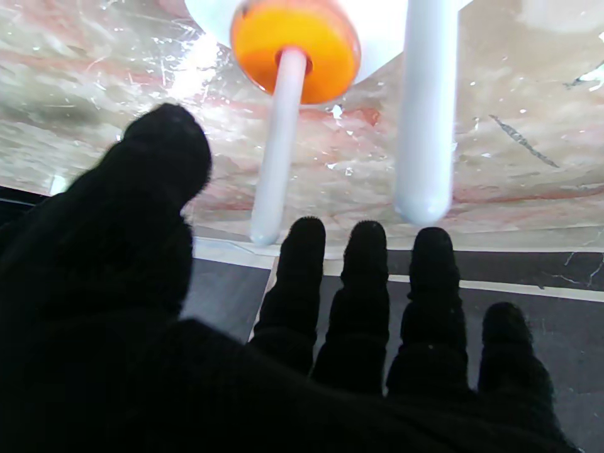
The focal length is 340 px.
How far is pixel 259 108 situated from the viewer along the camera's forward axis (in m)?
0.238

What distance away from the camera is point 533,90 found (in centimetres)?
17.9

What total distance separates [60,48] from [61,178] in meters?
0.364

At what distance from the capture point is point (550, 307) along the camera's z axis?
40.6 cm

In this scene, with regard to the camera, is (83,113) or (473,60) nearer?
(473,60)

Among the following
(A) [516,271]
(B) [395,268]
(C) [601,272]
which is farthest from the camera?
(B) [395,268]

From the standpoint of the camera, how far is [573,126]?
20.6 cm

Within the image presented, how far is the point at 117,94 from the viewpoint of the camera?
245 millimetres

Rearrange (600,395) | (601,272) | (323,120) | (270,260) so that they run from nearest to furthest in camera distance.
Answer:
(323,120) → (600,395) → (601,272) → (270,260)

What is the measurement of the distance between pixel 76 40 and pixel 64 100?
92 millimetres

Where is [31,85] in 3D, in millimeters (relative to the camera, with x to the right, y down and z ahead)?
(-187, -98, 250)

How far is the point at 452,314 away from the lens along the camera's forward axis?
0.126 m

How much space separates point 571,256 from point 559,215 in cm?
7.7

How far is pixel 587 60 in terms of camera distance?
0.495 feet

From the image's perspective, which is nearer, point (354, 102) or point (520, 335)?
point (520, 335)

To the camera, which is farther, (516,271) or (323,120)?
(516,271)

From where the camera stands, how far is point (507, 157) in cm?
26.2

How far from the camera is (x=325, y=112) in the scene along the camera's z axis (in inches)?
9.14

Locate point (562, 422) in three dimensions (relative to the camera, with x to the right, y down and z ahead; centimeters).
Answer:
(28.4, 21.4, 35.1)

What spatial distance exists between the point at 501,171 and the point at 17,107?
0.405m

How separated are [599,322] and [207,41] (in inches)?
18.69

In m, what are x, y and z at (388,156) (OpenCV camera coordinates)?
(0.075, -0.060, 0.289)

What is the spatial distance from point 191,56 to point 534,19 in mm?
167
